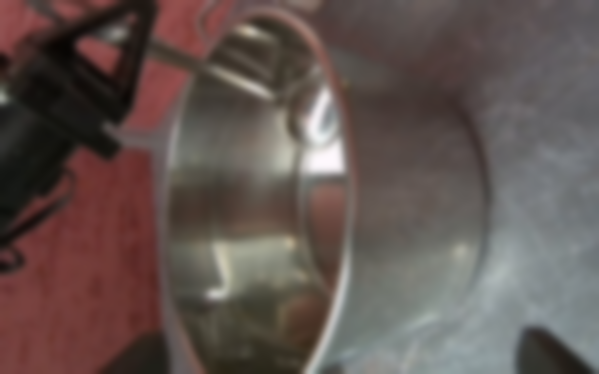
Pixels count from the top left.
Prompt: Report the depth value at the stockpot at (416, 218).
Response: 0.226 metres

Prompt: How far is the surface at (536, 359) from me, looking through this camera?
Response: 0.087 metres

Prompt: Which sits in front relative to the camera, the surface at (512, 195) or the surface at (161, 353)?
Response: the surface at (161, 353)

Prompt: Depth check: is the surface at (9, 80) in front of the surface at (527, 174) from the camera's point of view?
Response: yes

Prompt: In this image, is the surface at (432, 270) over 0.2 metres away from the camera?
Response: yes

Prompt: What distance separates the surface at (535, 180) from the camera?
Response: 0.267 metres

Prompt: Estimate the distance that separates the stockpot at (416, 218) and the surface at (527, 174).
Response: 0.116 metres

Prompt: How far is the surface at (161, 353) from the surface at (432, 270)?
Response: 0.194 metres

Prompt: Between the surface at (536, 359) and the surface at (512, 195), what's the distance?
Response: 0.226 metres

